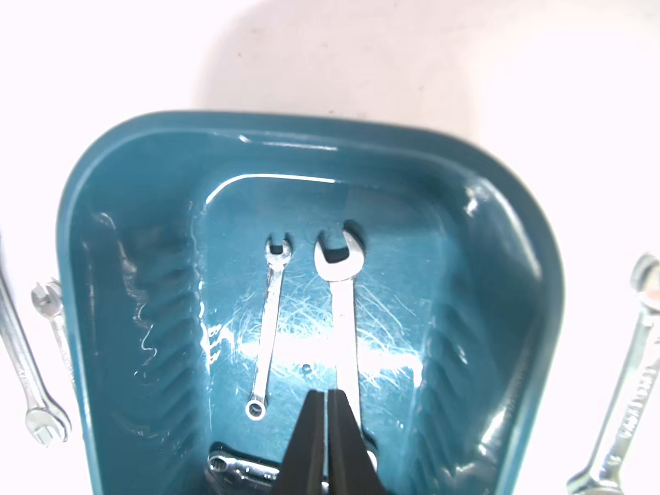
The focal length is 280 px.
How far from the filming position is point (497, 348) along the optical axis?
0.10 m

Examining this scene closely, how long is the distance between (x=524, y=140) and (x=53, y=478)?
16.10 inches

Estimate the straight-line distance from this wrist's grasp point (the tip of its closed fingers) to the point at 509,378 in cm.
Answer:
6.4

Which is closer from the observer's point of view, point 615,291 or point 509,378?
point 509,378

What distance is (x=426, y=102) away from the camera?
131mm

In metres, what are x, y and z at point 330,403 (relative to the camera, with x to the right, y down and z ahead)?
(0.000, 0.045, 0.086)

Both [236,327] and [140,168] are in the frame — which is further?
[236,327]

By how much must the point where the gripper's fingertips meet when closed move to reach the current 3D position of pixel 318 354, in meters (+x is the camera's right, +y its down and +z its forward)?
(-0.005, 0.009, 0.071)

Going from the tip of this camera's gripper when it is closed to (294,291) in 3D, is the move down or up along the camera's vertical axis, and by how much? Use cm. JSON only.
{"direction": "up", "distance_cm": 2.7}

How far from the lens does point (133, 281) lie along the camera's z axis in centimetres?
12.6

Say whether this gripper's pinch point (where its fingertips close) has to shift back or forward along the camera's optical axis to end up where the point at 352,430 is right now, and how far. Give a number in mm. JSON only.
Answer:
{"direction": "back", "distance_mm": 21}

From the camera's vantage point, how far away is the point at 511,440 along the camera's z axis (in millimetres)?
95

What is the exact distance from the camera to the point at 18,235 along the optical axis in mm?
176

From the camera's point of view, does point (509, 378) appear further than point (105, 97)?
No

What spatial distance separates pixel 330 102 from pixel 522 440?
0.15 meters

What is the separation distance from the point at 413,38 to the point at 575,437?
0.703 feet

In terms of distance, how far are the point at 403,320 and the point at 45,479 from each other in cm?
32.9

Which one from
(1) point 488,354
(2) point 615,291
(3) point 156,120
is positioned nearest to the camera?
(3) point 156,120

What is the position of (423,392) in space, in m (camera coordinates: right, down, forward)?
(0.053, 0.077, 0.161)

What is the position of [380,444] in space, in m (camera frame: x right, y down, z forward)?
(0.031, 0.115, 0.175)

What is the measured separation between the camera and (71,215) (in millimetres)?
96

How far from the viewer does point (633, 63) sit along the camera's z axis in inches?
4.68

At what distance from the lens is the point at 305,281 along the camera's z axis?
6.20 inches

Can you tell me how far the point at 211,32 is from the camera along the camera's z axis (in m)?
0.14

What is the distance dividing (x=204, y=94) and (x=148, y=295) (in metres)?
0.10

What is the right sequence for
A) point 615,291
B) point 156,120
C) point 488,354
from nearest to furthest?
point 156,120 < point 488,354 < point 615,291

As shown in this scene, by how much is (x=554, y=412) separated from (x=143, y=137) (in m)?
0.23
